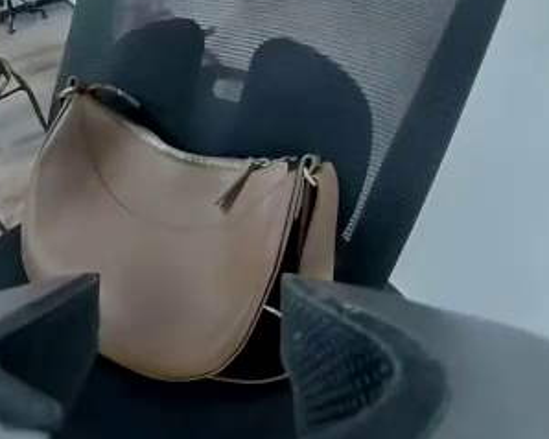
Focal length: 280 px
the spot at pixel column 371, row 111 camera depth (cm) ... 23.5
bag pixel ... column 172, row 248
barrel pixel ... Barrel not visible.
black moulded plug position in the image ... Not in frame.
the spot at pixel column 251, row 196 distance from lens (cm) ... 22.4
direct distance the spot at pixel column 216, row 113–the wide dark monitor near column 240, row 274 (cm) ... Not found.
